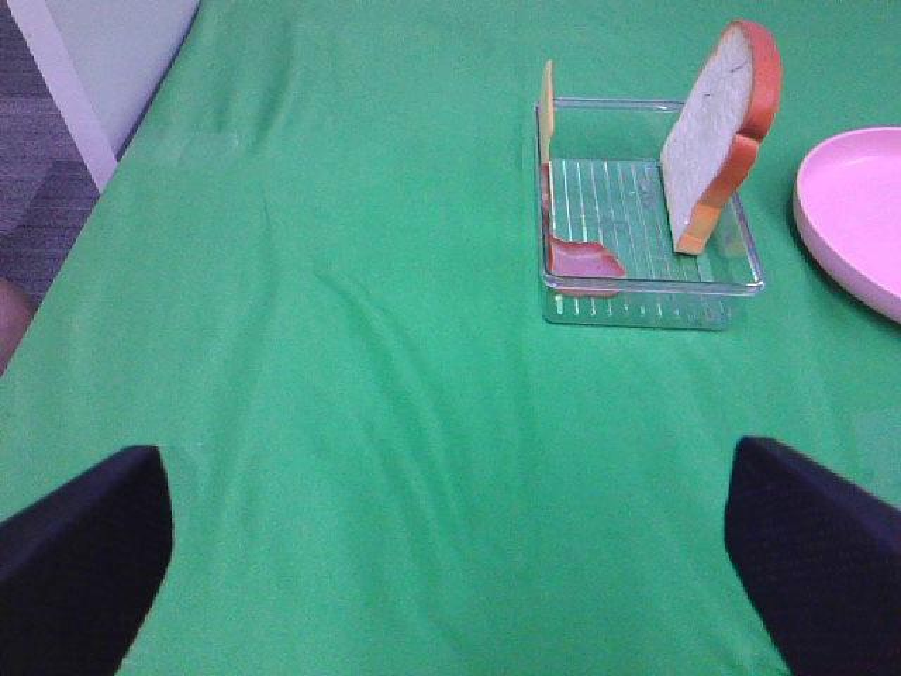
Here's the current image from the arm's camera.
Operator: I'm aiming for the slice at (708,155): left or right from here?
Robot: right
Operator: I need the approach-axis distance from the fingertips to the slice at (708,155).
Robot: about 36.1 centimeters
